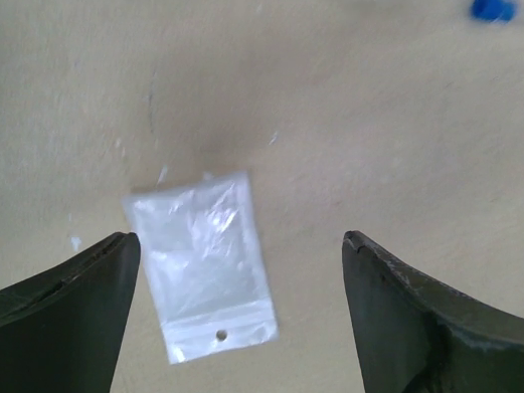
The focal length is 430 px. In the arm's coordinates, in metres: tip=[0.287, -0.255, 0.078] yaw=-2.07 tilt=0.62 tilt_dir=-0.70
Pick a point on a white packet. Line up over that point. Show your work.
White packet: at (191, 222)
Spot straight below the gripper: (226, 192)
Offset right in the picture ≈ -0.017 m
Offset up in the picture ≈ -0.015 m
Picture right, in the arm's axes = (cos(yaw), sin(yaw)) = (cos(-2.07), sin(-2.07)) = (-0.479, -0.878)
Picture up, in the arm's axes = (-sin(yaw), cos(yaw)) = (0.878, -0.479)
Move = offset right × picture right + offset up × picture up = -0.017 × (-0.479, -0.878) + (-0.015) × (0.878, -0.479) = (-0.005, 0.022) m
Goal = tip + move = (0.287, -0.255) + (-0.005, 0.022) = (0.282, -0.233) m
Distance to move = √((-0.005)² + 0.022²) = 0.023 m
Lined up before the move (within 0.02 m)? 0.023 ≥ 0.02, so no
